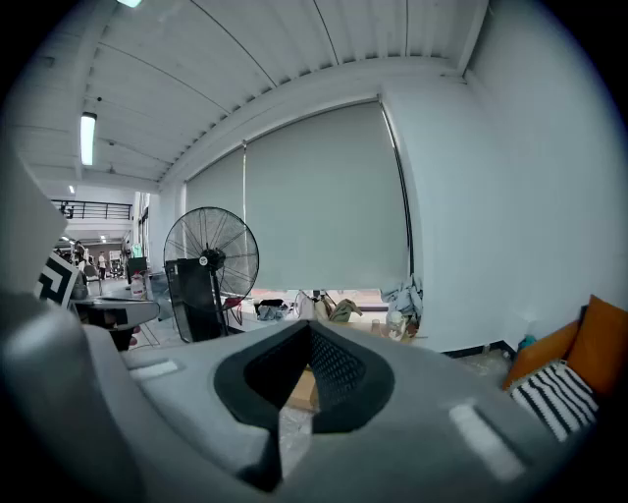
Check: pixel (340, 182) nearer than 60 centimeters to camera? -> no
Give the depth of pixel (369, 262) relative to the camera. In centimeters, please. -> I'd say 128.7 centimeters.
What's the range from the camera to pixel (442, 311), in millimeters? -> 812 millimeters, roughly.
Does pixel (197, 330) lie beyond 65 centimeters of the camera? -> yes
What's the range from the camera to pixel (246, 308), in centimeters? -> It's roughly 159.2 centimeters from the lens.
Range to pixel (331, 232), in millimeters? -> 1384 millimeters from the camera.
